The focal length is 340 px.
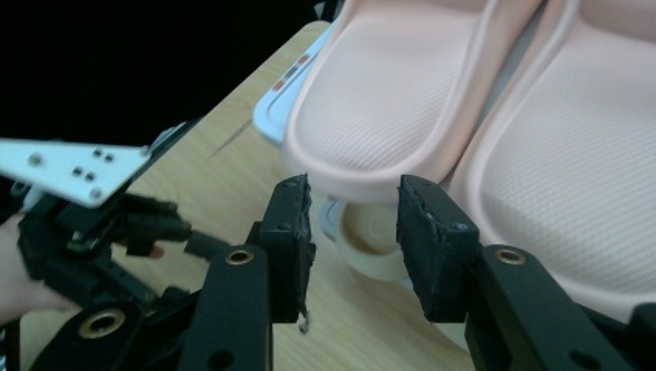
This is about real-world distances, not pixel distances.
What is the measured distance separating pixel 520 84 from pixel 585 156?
0.161 feet

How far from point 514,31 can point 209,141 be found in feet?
1.276

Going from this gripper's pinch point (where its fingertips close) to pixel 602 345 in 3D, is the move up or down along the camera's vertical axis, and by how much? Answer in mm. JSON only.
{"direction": "down", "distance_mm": 17}

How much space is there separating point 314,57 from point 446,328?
8.30 inches

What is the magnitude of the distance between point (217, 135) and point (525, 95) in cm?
39.2

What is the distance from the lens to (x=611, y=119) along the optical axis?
15.4cm

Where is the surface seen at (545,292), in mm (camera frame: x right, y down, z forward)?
(39, 19, 60)

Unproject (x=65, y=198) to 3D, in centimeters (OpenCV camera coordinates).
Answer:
(-16.3, 0.8, 20.8)

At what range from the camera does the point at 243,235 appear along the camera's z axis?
37.5cm

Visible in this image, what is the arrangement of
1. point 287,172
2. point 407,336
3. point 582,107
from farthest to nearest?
point 287,172, point 407,336, point 582,107

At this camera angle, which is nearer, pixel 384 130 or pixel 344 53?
pixel 384 130

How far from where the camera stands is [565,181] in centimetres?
14.5

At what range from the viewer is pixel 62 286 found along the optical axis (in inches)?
8.29

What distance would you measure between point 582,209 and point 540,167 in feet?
0.079

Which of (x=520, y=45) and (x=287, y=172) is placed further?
(x=287, y=172)

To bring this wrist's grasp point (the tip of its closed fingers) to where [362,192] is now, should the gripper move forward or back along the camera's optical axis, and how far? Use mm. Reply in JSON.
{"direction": "forward", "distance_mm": 62}

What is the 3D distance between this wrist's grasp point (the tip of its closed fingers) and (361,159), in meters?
0.071

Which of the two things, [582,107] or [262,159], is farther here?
[262,159]

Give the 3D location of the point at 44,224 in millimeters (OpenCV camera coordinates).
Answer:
(-180, 25, 212)

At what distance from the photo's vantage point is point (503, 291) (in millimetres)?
61

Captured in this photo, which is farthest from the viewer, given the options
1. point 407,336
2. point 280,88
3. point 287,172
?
point 287,172

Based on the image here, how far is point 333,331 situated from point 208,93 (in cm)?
114.9

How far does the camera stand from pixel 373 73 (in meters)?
0.211

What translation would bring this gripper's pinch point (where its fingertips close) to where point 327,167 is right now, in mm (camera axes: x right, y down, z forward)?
(-9, -16, 70)

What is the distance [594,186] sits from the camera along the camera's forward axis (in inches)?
5.53

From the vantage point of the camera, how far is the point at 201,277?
0.363 meters

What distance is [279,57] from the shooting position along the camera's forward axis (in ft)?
1.717
